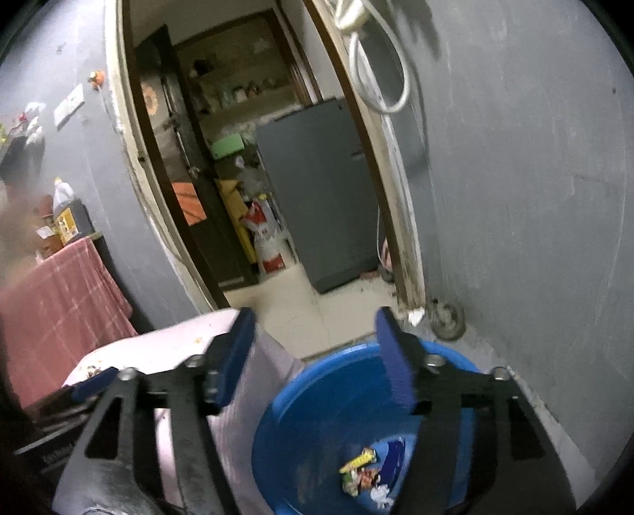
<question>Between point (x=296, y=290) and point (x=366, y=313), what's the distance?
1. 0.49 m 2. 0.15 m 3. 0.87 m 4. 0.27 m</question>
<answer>1.</answer>
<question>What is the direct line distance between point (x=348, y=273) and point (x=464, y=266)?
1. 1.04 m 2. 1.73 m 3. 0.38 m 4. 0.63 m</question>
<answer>4.</answer>
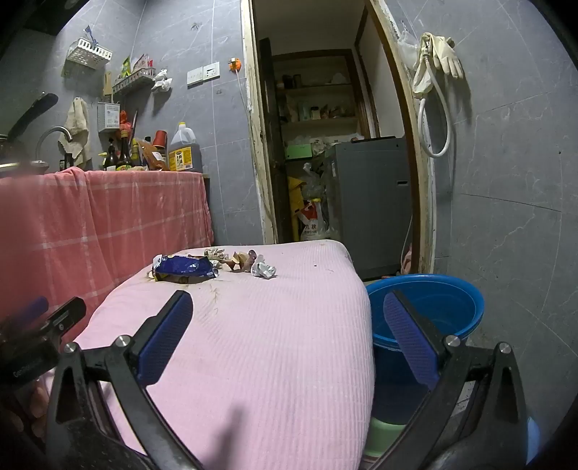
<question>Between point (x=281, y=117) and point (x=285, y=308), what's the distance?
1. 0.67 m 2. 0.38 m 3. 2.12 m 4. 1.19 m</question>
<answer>3.</answer>
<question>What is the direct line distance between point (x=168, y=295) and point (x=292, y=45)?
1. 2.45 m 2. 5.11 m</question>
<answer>1.</answer>
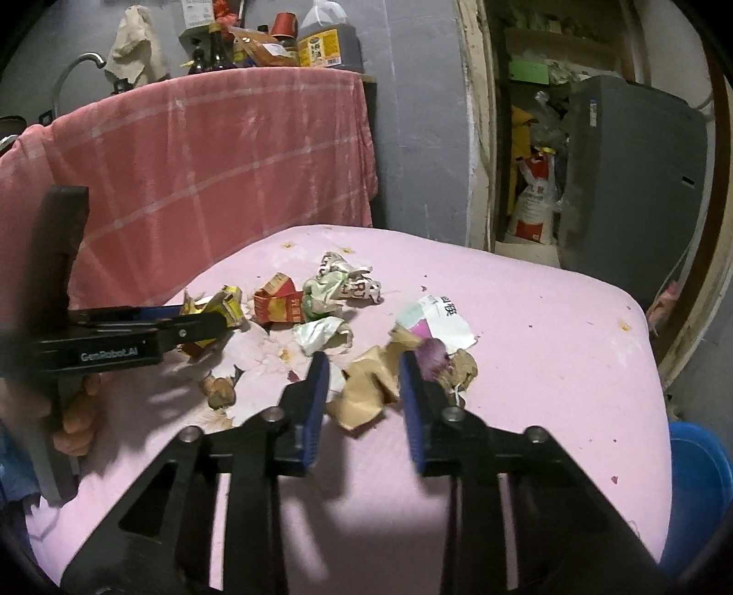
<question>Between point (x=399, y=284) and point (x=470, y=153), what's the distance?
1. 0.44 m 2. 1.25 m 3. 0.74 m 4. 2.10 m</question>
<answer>1.</answer>
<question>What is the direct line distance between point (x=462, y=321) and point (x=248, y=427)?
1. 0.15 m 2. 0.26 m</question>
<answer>1.</answer>
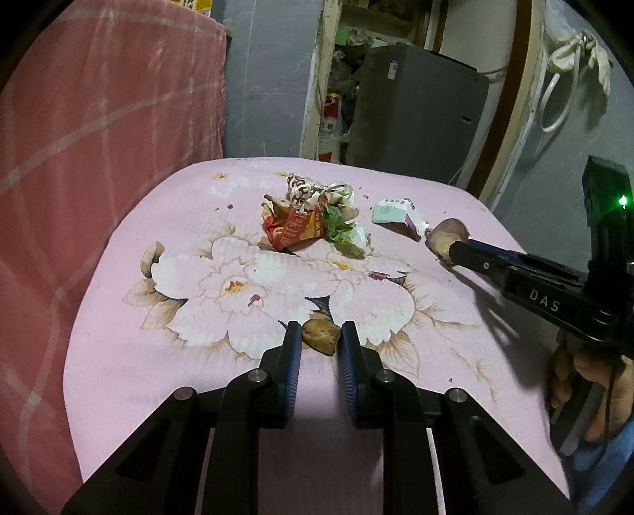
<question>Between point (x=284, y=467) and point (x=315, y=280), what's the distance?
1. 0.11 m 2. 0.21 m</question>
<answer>1.</answer>
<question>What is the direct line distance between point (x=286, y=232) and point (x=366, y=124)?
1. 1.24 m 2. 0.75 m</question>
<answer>1.</answer>
